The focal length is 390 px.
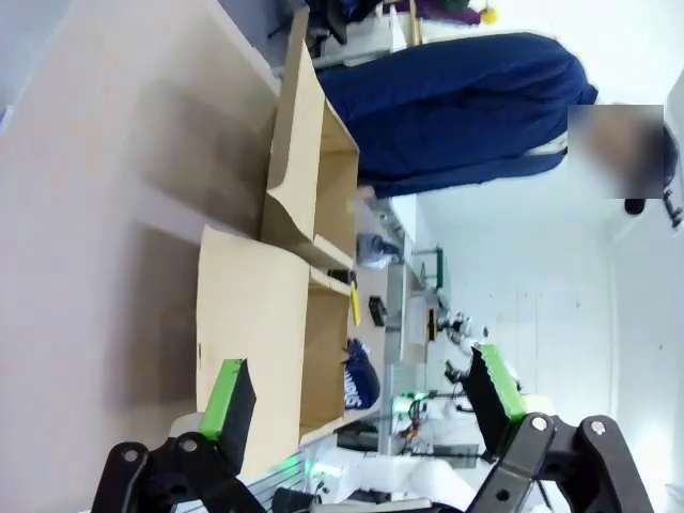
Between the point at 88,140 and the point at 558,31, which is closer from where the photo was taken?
the point at 88,140

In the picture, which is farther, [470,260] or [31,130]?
[470,260]

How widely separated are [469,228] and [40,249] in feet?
13.463

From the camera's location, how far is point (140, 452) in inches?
3.34

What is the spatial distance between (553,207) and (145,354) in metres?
3.947

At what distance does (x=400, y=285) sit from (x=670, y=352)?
242.3 centimetres

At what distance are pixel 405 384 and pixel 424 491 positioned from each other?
145.9 cm

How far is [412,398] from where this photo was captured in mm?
2196

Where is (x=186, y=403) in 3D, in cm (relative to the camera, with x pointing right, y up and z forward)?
(-17.4, -15.8, 39.1)

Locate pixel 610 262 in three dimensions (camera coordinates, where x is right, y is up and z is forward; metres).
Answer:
(2.801, -0.002, 3.366)

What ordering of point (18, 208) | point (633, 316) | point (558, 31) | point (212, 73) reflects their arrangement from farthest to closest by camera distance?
point (633, 316) > point (558, 31) > point (212, 73) > point (18, 208)

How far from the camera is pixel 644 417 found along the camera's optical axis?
241.6 centimetres

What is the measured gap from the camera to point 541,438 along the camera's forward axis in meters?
0.084

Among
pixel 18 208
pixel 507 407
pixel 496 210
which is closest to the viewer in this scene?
pixel 507 407

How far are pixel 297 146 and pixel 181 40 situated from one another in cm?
19.6

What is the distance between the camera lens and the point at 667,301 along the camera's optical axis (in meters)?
2.419

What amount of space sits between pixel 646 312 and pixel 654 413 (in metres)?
0.914

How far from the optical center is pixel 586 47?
84.55 inches

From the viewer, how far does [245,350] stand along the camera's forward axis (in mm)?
366

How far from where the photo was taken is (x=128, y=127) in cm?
32.1

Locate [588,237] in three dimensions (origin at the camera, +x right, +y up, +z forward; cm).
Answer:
(260.5, 25.7, 352.6)

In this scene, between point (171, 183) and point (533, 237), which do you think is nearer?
point (171, 183)

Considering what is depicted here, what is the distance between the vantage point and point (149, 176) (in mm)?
352
